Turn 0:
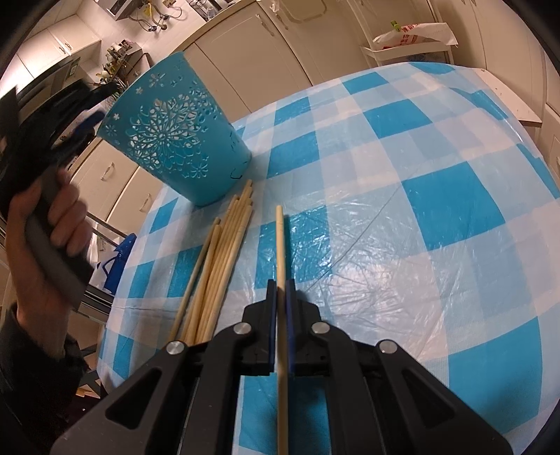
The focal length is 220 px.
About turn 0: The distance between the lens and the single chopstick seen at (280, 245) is 14.4 cm.
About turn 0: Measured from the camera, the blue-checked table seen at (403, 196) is 12.1 cm away.
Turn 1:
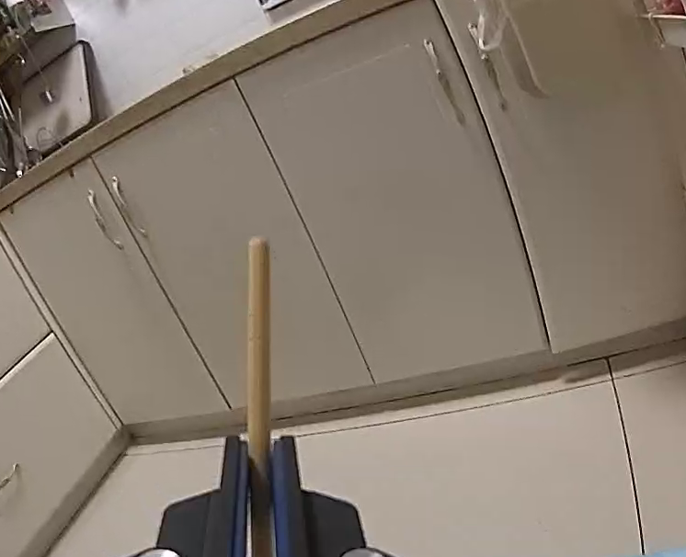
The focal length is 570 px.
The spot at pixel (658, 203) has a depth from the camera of 82.7 cm.
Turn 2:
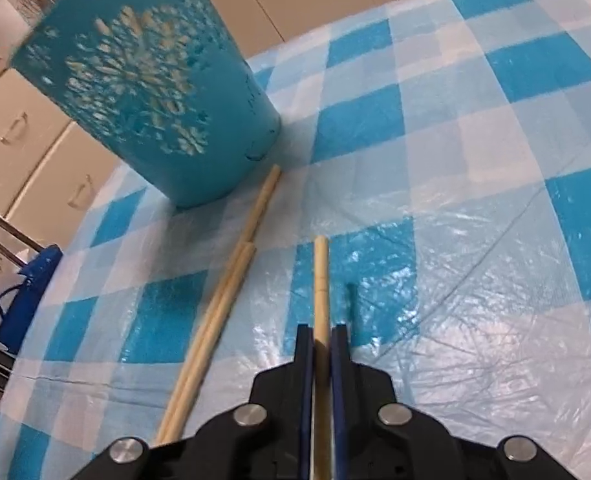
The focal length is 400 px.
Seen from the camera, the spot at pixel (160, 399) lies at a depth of 17.3 cm.
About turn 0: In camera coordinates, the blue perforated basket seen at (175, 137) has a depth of 16.8 cm.
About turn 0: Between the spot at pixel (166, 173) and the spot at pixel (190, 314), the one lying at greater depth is the spot at pixel (166, 173).
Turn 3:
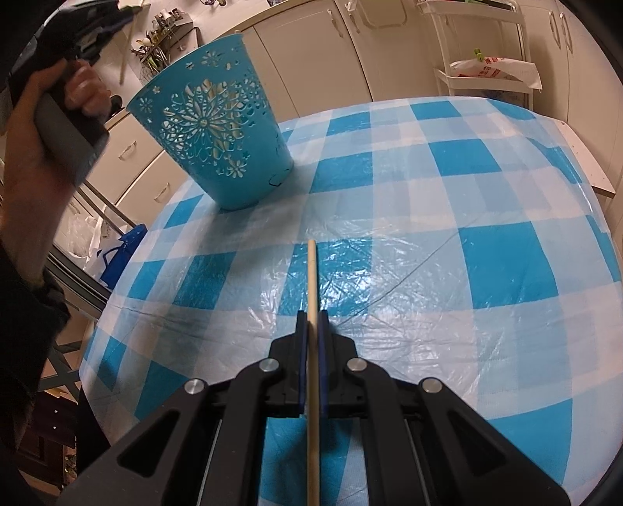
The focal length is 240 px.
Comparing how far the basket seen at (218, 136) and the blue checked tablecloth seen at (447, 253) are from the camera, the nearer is the blue checked tablecloth.
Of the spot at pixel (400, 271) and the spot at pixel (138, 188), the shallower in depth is the spot at pixel (400, 271).
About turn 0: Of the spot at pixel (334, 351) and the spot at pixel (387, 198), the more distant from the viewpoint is the spot at pixel (387, 198).
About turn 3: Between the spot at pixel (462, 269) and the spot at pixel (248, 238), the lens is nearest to the spot at pixel (462, 269).
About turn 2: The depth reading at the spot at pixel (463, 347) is 11.5 cm.
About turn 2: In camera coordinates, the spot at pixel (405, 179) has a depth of 17.5 cm.
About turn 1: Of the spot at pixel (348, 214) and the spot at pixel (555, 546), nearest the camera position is the spot at pixel (555, 546).
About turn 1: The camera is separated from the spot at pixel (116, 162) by 106.0 cm.
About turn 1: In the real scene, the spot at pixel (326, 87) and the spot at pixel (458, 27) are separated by 24.5 cm, point to point.
